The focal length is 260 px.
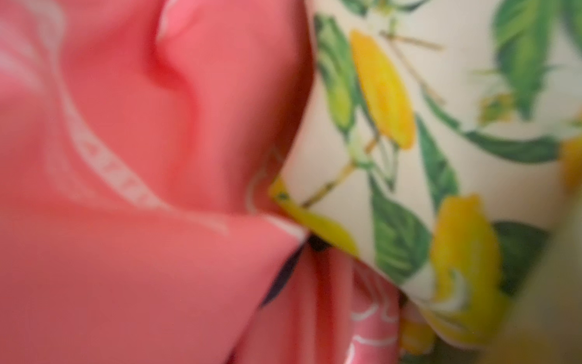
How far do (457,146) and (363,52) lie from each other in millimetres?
33

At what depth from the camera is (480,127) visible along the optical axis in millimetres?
75

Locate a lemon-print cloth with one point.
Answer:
(413, 155)

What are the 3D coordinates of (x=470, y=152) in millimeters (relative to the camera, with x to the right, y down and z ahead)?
(45, -7, 75)

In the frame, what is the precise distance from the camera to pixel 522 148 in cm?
7.4

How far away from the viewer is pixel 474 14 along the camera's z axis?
0.08 meters

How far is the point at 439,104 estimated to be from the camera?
0.07 meters

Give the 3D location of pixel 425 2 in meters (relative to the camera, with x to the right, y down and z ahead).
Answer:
(0.036, -0.046, 0.080)

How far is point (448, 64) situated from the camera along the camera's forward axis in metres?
0.08

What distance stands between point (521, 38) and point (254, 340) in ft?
0.35

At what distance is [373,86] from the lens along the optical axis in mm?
70

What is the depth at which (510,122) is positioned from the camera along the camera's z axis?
0.07 metres

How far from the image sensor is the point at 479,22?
79mm
